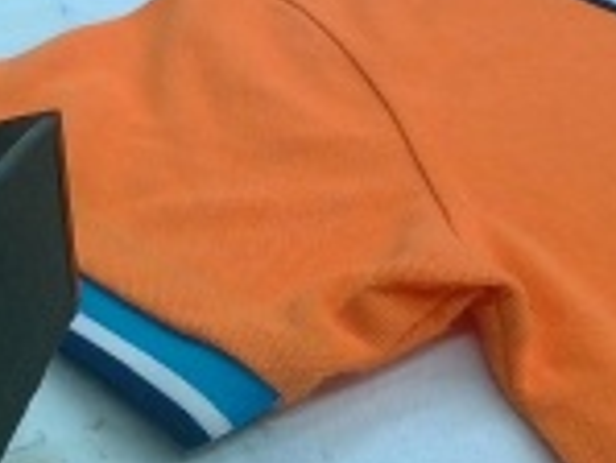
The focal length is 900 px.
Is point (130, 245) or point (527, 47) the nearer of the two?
point (130, 245)

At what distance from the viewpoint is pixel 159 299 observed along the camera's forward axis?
0.596 ft

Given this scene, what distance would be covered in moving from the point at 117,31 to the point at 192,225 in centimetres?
10.0

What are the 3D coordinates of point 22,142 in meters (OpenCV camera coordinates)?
(-0.029, -0.009, 0.092)

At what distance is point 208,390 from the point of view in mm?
160

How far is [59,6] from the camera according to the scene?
305 mm

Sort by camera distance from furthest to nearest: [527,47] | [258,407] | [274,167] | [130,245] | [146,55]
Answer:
[527,47], [146,55], [274,167], [130,245], [258,407]

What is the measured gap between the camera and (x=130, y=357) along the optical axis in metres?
0.168

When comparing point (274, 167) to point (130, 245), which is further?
point (274, 167)

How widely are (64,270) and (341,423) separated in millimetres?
81

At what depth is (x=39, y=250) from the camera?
0.095m

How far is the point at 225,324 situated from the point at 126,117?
91 mm

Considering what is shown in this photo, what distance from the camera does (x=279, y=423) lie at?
0.551ft

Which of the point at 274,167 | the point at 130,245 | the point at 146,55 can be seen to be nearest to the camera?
the point at 130,245

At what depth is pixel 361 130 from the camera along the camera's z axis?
0.813 ft

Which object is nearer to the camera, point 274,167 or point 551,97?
point 274,167

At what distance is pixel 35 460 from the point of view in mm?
157

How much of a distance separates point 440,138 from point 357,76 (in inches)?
1.52

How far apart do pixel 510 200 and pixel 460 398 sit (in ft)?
0.231

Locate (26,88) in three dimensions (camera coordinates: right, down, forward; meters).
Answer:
(-0.078, -0.040, 0.249)

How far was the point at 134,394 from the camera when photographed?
0.543 ft

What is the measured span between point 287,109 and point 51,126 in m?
0.156

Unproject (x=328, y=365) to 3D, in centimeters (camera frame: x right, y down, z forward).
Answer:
(0.4, 2.4, 16.7)
